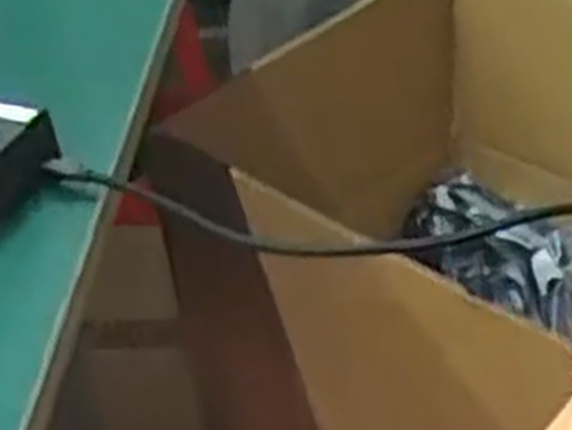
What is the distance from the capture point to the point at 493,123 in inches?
47.79

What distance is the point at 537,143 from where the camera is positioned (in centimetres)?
125.3

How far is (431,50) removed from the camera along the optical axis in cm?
110.3

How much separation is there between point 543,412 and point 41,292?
0.304 meters

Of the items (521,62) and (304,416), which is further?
(521,62)

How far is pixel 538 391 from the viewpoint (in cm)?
68.7

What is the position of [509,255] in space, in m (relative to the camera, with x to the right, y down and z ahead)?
(0.215, 0.039, 1.118)

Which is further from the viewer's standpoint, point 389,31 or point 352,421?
point 389,31

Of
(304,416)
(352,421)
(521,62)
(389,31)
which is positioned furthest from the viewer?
(521,62)

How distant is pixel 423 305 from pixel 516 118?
1.871 feet

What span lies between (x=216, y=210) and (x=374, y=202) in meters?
0.365

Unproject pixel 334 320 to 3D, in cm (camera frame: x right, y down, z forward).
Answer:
(3.1, 6.7, 73.9)

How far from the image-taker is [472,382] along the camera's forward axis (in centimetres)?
71.1

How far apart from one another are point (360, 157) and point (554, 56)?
0.738ft

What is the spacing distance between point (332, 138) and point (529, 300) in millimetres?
247

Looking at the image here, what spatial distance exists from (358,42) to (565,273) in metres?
0.279

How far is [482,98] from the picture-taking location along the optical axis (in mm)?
1181

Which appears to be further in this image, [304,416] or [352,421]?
[304,416]

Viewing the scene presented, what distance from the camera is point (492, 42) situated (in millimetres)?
1136

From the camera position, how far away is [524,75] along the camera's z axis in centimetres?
118.0

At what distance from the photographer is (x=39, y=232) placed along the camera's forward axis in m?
0.603

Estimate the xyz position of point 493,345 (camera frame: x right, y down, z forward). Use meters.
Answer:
(0.122, 0.077, 0.681)

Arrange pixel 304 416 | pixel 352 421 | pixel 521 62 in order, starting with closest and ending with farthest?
1. pixel 352 421
2. pixel 304 416
3. pixel 521 62
